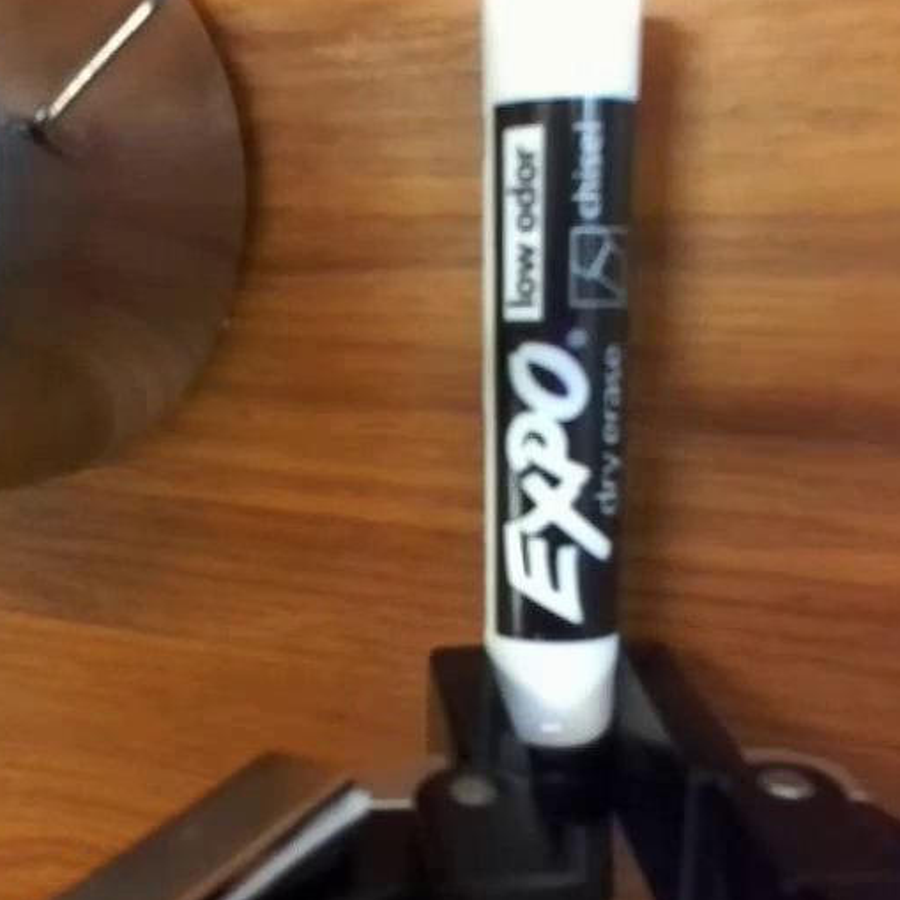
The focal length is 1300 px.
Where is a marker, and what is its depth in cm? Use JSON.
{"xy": [552, 526], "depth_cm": 15.1}
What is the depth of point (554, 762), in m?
0.133
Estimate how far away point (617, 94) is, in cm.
13.9
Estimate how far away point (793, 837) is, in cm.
11.7
